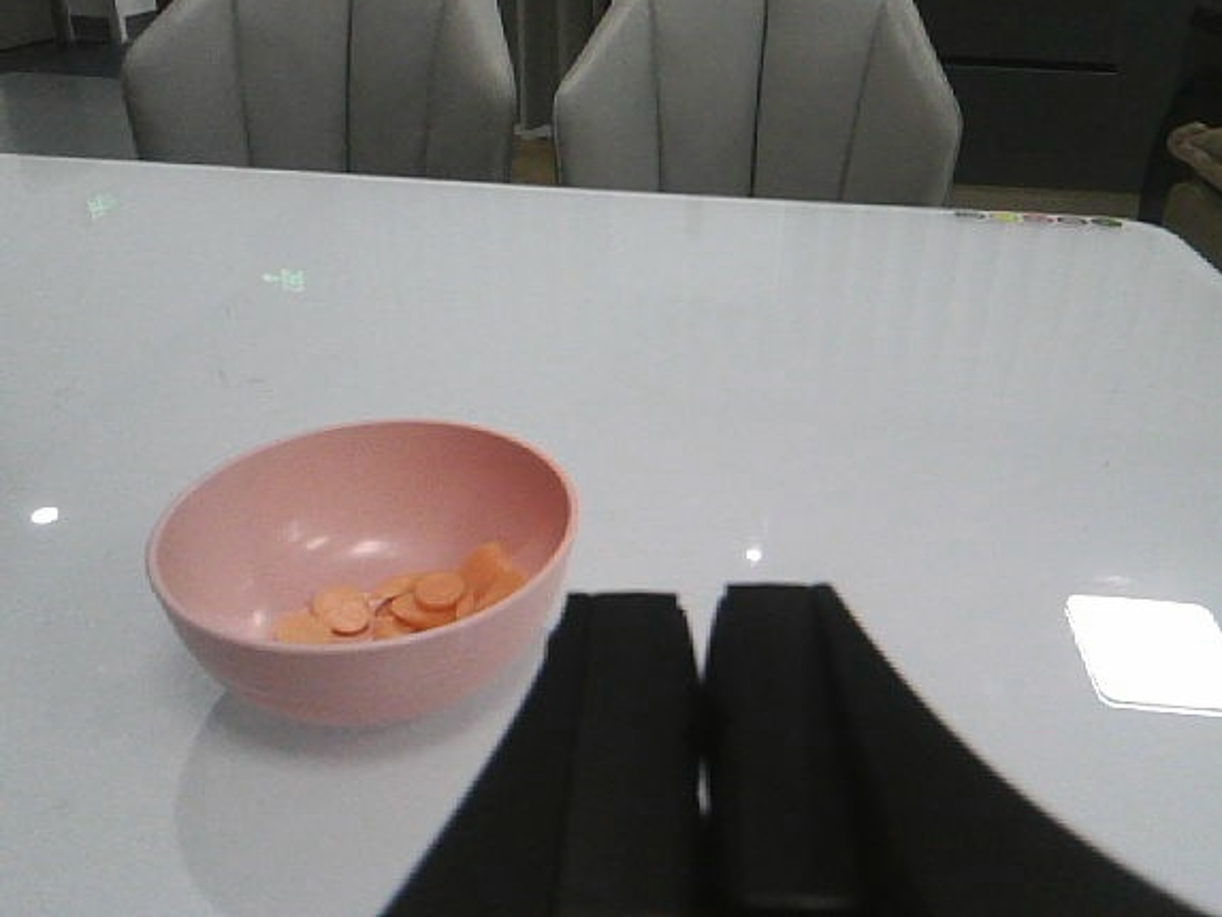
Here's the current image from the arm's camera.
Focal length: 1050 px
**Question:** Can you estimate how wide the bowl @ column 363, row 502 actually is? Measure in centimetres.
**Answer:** Close to 12.4 centimetres.

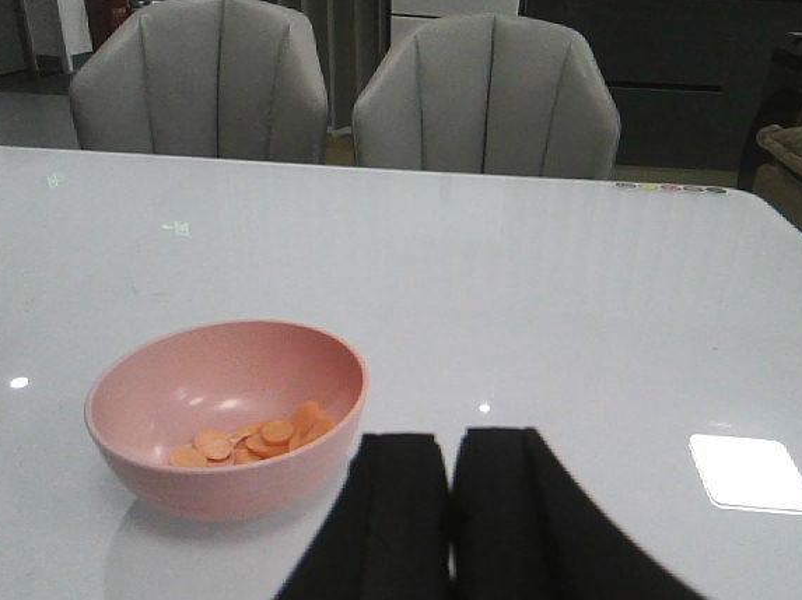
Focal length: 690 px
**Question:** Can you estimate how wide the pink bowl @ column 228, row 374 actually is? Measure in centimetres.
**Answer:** Close to 12.2 centimetres.

